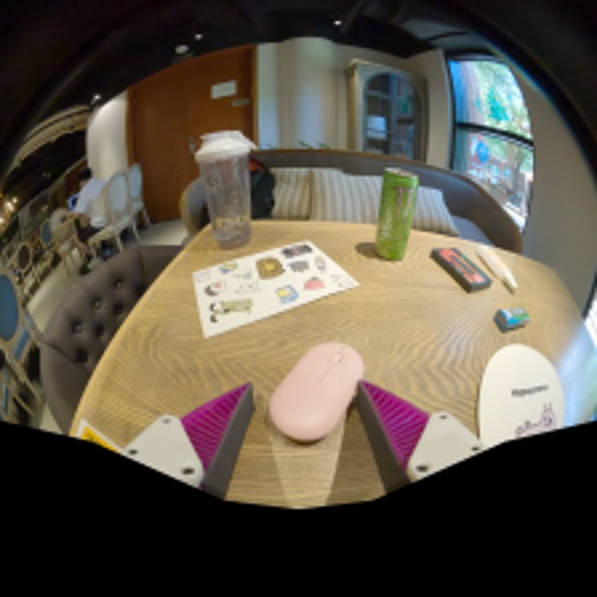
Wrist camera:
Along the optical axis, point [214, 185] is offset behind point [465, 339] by 9.5cm.
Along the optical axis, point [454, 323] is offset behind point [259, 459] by 10.5cm.
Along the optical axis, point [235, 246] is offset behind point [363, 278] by 7.6cm.
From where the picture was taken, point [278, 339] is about 25.2cm away.
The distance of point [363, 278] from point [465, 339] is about 17.2cm.
